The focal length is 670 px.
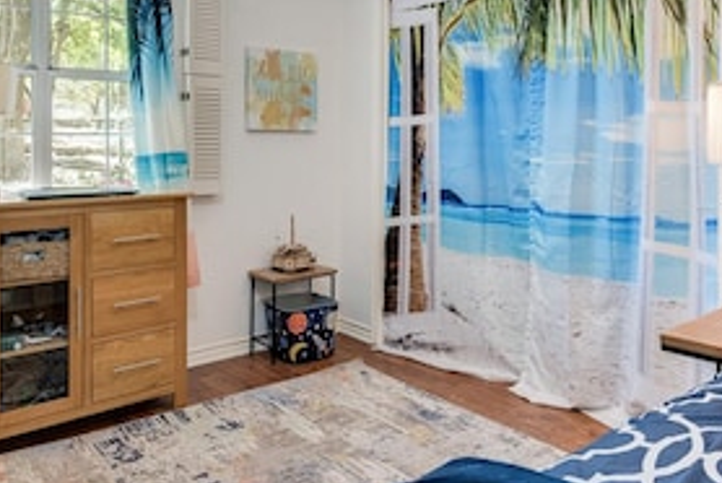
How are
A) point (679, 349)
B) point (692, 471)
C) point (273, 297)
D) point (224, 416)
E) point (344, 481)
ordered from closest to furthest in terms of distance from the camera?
point (692, 471) → point (679, 349) → point (344, 481) → point (224, 416) → point (273, 297)

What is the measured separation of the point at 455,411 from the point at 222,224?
159 cm

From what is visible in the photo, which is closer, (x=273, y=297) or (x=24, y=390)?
(x=24, y=390)

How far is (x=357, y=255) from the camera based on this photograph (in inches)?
163

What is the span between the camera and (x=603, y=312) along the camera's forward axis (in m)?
2.97

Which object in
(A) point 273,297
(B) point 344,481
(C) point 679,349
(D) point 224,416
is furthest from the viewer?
(A) point 273,297

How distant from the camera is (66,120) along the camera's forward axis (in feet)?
10.4

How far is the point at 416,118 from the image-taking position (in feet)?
12.2

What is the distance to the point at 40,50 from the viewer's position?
305cm

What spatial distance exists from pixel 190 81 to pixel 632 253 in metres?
2.27

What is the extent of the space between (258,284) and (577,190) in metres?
1.87

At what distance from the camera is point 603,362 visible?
9.79 ft

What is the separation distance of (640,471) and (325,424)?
192 centimetres

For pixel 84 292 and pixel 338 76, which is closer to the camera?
pixel 84 292

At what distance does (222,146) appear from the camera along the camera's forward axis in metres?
3.63

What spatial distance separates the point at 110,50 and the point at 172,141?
1.80 ft

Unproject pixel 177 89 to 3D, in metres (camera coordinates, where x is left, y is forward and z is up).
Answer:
(0.94, 3.35, 0.80)

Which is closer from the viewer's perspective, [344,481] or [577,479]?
[577,479]

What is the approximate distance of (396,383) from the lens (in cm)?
341

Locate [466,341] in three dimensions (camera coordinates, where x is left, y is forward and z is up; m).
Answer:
(-0.56, 3.68, -0.50)

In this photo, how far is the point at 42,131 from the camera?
3124mm

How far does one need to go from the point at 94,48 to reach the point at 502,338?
2.50 meters

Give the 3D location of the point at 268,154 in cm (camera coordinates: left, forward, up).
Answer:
(54, 385, 53)
